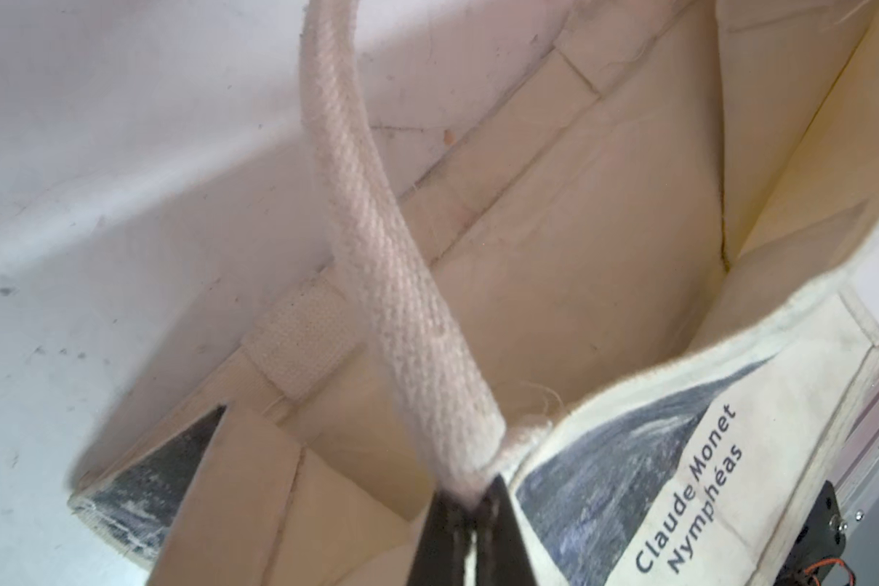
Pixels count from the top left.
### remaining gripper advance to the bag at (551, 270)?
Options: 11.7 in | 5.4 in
5.4 in

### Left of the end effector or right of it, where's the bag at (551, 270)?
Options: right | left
right

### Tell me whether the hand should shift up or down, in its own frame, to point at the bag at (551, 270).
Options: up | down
down

